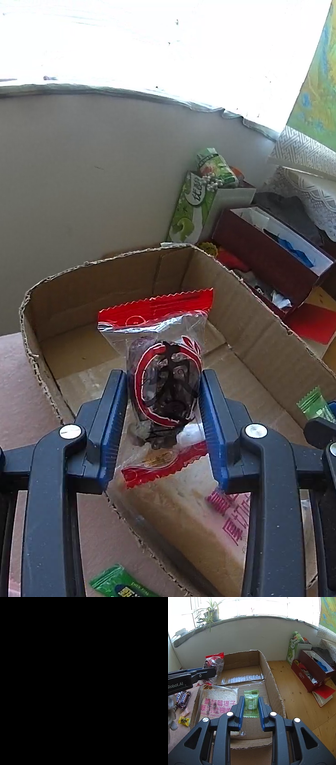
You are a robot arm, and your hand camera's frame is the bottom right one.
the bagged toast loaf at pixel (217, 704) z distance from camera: 139mm.
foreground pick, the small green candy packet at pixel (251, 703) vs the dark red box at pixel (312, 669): The small green candy packet.
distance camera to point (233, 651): 643mm.
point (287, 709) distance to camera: 428mm.
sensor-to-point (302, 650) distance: 528mm.
